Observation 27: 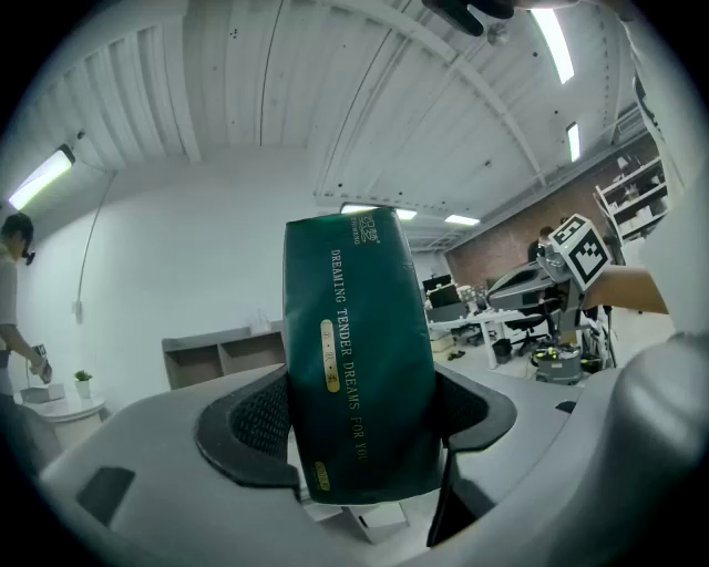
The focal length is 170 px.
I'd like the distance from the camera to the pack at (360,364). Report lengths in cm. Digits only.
8.5
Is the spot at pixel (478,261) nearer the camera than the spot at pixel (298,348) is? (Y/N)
N.
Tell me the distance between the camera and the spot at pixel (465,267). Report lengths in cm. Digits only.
479.1
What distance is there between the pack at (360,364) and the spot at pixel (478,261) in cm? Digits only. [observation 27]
570.1
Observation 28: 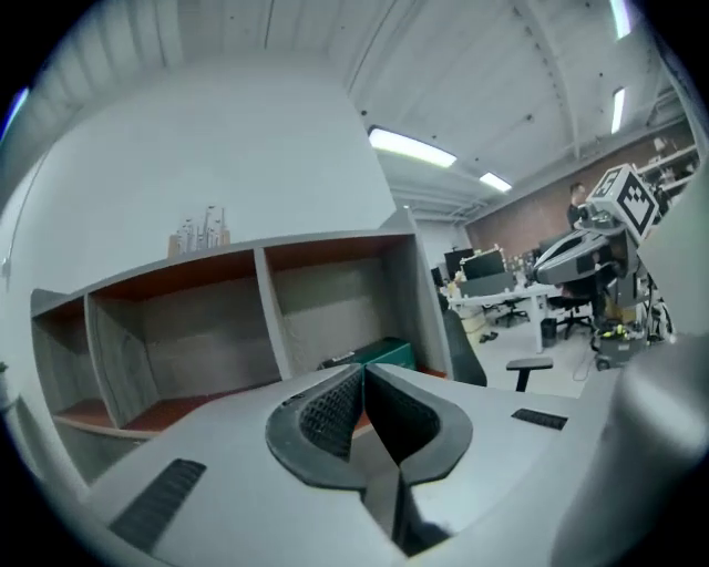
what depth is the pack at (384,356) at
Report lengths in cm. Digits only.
28.2
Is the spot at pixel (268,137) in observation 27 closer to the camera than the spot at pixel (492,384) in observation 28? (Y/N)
Y.
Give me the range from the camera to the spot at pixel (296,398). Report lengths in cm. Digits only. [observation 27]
8.1
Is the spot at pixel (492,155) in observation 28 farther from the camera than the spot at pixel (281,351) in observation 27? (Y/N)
Y.
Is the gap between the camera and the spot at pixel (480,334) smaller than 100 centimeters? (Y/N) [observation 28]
N.
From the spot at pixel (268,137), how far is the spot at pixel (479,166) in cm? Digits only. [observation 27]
294.1
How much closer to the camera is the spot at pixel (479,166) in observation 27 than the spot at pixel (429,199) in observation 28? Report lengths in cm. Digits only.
105.6
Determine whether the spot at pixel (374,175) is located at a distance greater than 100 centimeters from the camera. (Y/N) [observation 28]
N.
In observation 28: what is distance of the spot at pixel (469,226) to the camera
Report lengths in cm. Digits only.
446.6
